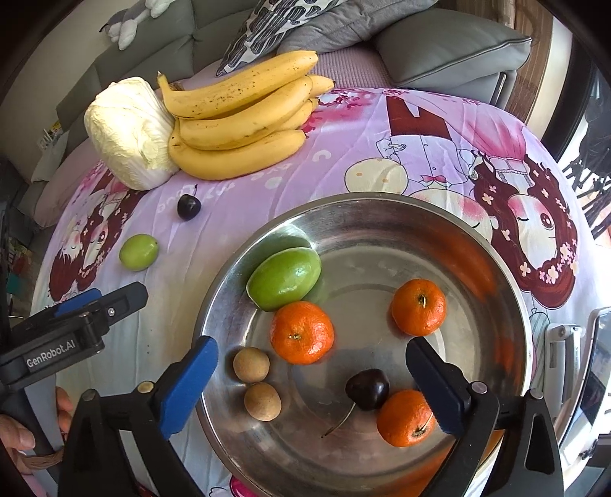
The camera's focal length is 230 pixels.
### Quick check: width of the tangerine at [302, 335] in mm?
39 millimeters.

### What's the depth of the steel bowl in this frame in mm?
180 millimeters.

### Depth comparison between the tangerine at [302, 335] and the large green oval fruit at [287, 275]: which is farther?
The large green oval fruit.

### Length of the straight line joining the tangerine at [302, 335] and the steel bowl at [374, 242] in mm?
94 millimeters.

